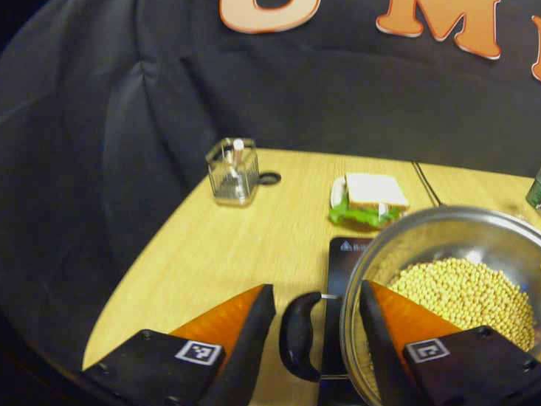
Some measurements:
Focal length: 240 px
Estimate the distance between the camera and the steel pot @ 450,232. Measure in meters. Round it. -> 0.20 m.
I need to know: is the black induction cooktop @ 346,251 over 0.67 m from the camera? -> No.
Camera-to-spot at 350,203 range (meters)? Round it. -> 0.37 m.
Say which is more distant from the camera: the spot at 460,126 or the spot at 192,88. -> The spot at 192,88.
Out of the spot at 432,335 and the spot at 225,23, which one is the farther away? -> The spot at 225,23.
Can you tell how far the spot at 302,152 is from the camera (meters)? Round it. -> 0.64 m.
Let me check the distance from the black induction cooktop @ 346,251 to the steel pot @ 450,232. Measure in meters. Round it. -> 0.13 m.
